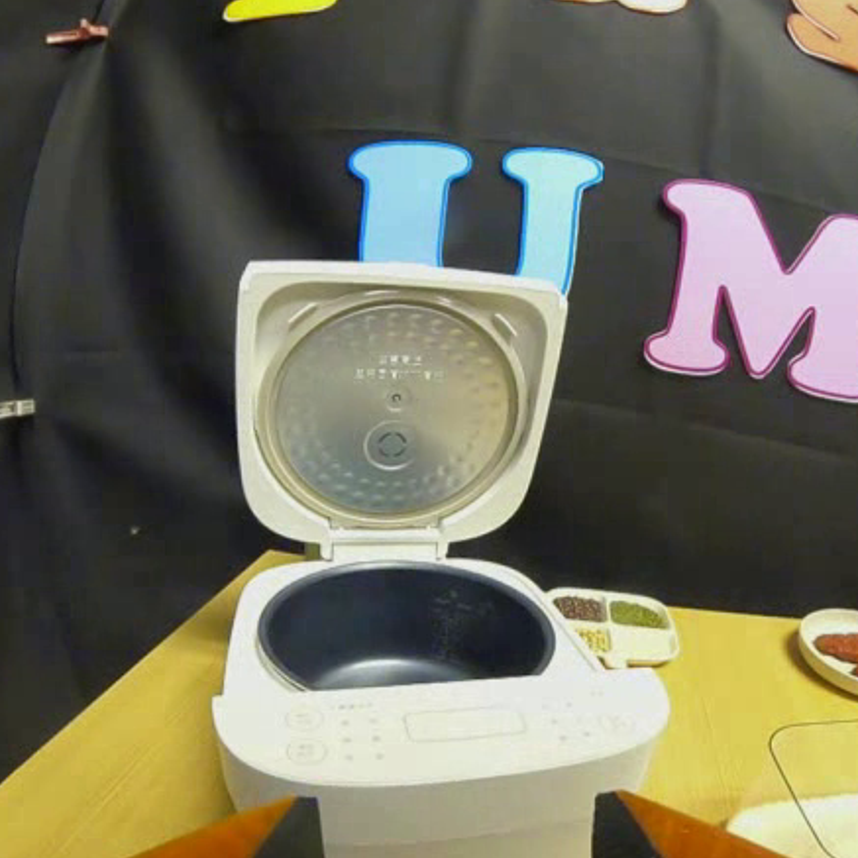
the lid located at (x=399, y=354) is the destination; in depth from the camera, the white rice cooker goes farther
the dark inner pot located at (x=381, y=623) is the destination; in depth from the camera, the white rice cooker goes farther
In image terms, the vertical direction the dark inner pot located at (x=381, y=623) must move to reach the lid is up.
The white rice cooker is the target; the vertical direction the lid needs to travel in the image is down.
